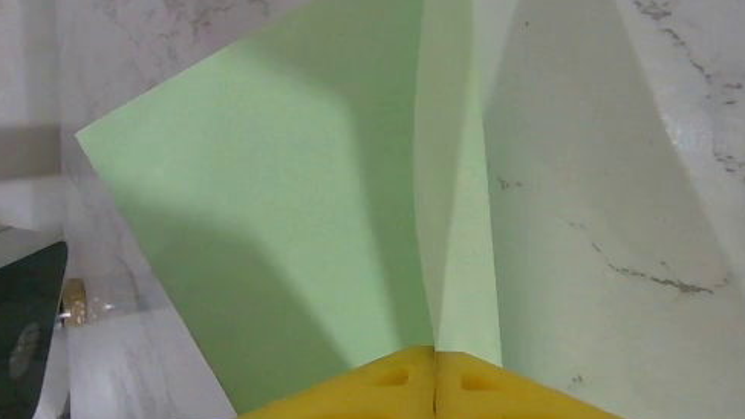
the paper at (257, 175) offset from gripper (L/R) (mm; positive means left): 41
the paper at (257, 175) along-axis offset from the gripper tips (mm): 54
